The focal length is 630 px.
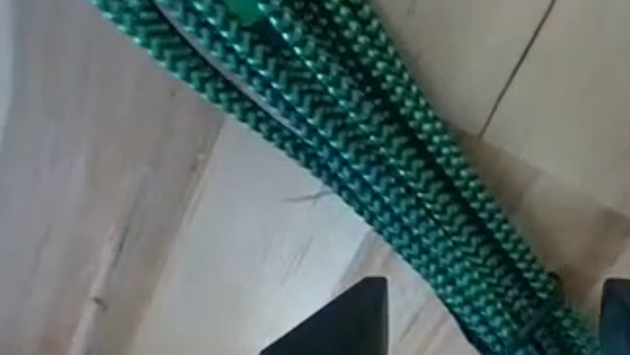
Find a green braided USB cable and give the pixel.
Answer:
(332, 119)

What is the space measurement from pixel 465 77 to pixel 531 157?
0.74 inches

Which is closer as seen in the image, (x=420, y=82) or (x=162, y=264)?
(x=420, y=82)

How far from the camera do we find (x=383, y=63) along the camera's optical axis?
0.100m

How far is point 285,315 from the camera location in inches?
5.16

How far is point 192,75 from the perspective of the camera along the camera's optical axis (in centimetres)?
10.8

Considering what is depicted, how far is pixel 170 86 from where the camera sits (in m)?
0.115

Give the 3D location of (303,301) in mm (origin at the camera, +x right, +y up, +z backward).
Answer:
(-2, -25, -129)

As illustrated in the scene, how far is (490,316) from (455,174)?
0.028 m

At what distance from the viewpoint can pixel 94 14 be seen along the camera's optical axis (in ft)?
0.369

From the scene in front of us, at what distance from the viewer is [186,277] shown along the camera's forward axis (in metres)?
0.132

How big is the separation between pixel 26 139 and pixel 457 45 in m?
0.079

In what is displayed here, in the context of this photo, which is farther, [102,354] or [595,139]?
[102,354]

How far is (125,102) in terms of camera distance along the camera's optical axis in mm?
118

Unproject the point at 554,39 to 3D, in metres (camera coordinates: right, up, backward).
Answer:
(0.039, 0.023, -0.098)

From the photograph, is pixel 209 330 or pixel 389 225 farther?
pixel 209 330

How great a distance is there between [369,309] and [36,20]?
7.4cm

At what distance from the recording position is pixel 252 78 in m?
0.105

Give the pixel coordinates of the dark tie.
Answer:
[523, 322]
